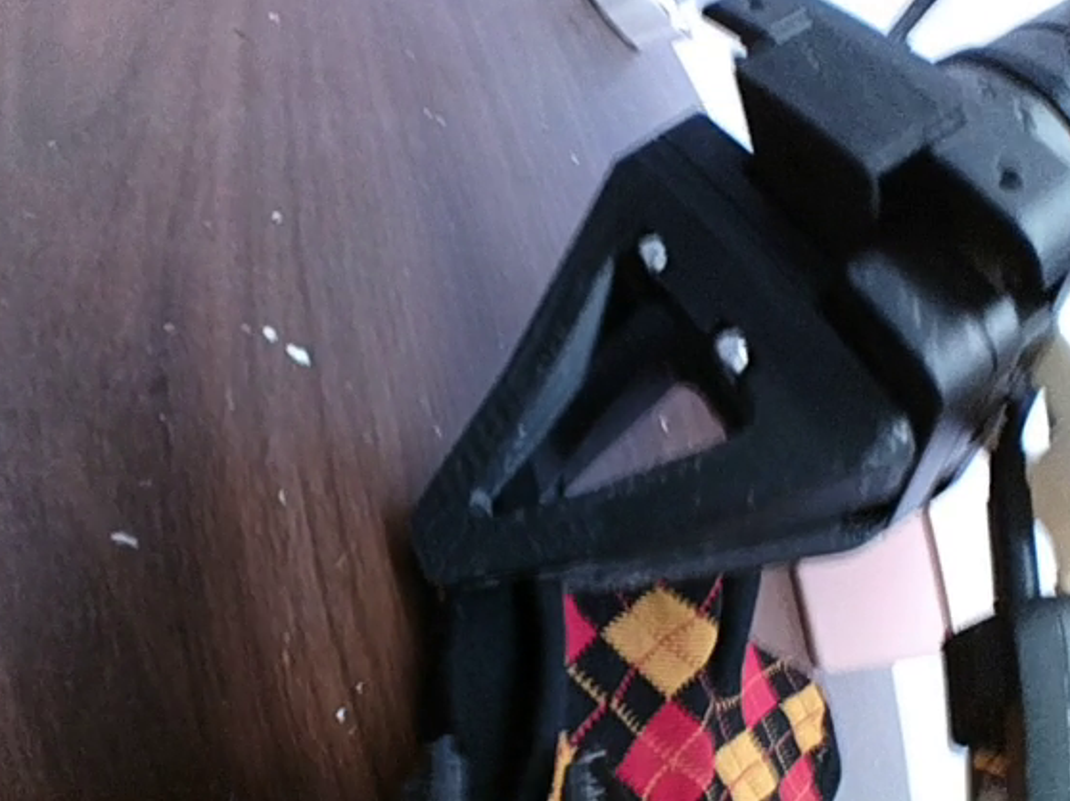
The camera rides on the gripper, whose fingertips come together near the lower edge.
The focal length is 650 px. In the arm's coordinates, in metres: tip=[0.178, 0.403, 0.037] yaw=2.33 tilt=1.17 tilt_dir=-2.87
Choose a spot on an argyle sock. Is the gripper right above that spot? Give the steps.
Argyle sock: pixel (704, 721)
Spot straight below the gripper: (400, 767)
Error right in the image ≈ 0.121 m
Error up in the image ≈ 0.012 m
Image right, in the arm's axes = (cos(yaw), sin(yaw)) = (cos(2.33), sin(2.33)) = (-0.688, 0.725)
Image up, in the arm's axes = (-sin(yaw), cos(yaw)) = (-0.725, -0.688)
Move = error right × image right + error up × image up = 0.121 × (-0.688, 0.725) + 0.012 × (-0.725, -0.688) = (-0.092, 0.079) m
New position = tip + move = (0.178, 0.403) + (-0.092, 0.079) = (0.086, 0.482) m
Length of the move = √((-0.092)² + 0.079²) = 0.121 m
Lined up (within 0.02 m)? 0.121 ≥ 0.02, so no
